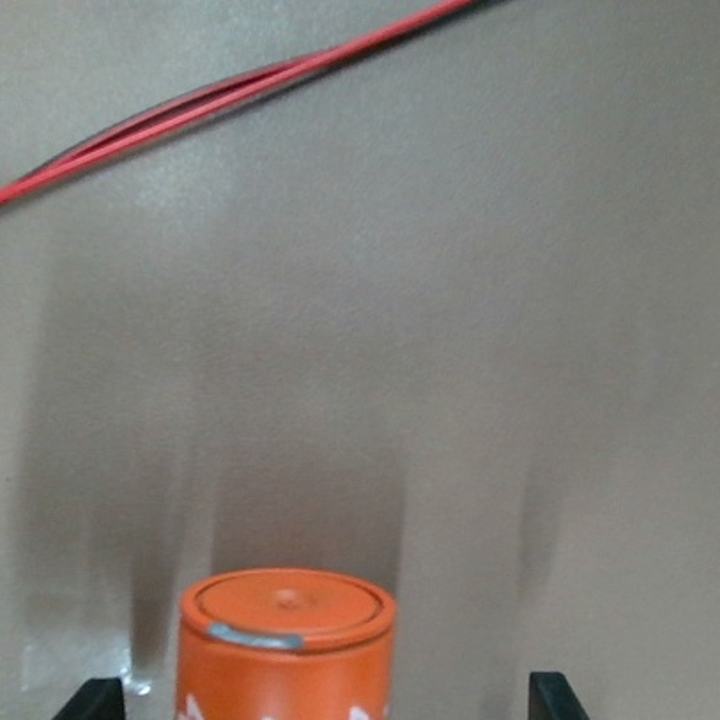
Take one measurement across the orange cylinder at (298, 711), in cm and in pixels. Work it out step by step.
True size ~ 4.1 cm
Edge pixels: (175, 704), (385, 717)
Apparent size = sqrt((385 - 175)**2 + (717 - 704)**2) = 210 px
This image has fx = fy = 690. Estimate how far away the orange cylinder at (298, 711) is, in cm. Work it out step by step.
Depth = focal length * true size / apparent size = 690 * 4.1 / 210 = 13.5 cm
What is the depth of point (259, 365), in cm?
16.0
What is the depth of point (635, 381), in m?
0.17
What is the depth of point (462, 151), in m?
0.16
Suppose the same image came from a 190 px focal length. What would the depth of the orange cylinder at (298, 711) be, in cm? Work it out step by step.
Depth = focal length * true size / apparent size = 190 * 4.1 / 210 = 3.7 cm
